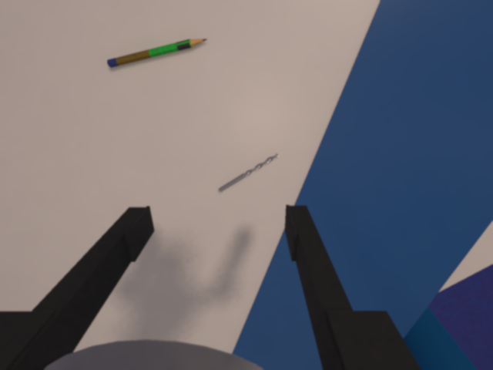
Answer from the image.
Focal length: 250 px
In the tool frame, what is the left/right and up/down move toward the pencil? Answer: left 6.6 centimeters; up 11.0 centimeters
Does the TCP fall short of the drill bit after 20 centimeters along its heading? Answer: no
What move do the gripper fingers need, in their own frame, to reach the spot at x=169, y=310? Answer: left 8.8 centimeters; down 20.4 centimeters; forward 9.4 centimeters
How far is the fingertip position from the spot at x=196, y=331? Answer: 26.3 centimeters
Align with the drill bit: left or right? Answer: right
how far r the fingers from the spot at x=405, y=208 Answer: 21.2 centimeters
